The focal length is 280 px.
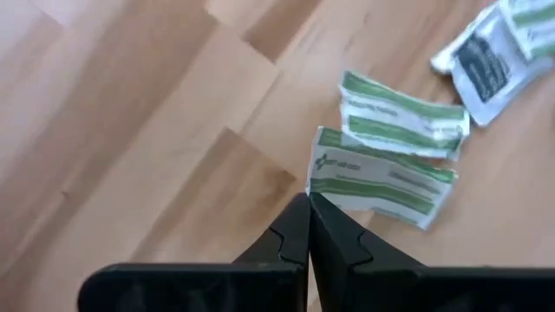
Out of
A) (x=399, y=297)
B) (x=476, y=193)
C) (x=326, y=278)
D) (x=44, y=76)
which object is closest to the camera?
(x=399, y=297)

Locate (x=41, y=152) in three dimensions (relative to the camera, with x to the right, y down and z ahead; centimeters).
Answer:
(-10.9, -0.2, 12.8)

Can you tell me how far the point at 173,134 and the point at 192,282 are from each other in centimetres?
11.1

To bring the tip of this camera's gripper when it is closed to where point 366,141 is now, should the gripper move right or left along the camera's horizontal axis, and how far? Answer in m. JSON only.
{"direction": "right", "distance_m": 0.030}

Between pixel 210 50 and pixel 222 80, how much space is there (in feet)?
0.050

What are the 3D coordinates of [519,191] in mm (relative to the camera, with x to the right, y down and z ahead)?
(133, 19, 153)

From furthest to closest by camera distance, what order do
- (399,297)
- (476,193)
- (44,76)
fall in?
(476,193)
(44,76)
(399,297)

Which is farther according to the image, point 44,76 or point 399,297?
point 44,76

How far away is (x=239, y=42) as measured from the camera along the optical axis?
137 mm

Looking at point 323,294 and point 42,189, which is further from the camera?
point 42,189

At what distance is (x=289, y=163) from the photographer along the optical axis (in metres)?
0.140

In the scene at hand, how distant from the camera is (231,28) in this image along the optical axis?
0.447 ft

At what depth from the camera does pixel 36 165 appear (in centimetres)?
12.7

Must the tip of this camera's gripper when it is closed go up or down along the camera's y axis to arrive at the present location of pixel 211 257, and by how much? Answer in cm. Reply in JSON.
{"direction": "down", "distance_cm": 2.9}

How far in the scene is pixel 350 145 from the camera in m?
0.128

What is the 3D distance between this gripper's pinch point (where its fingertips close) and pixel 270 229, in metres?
0.039

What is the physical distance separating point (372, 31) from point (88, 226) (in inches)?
6.65

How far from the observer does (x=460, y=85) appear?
14.7cm

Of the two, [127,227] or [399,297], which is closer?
[399,297]

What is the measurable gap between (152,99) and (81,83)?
0.033 metres

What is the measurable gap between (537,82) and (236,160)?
169mm

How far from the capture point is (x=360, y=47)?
5.64 inches

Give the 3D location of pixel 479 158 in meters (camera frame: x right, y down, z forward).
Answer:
(0.108, 0.000, 0.150)

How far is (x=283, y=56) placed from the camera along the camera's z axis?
0.139 metres

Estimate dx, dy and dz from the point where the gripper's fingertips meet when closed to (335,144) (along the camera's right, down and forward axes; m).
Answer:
(0.015, -0.025, 0.016)

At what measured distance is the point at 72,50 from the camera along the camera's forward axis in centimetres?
12.9
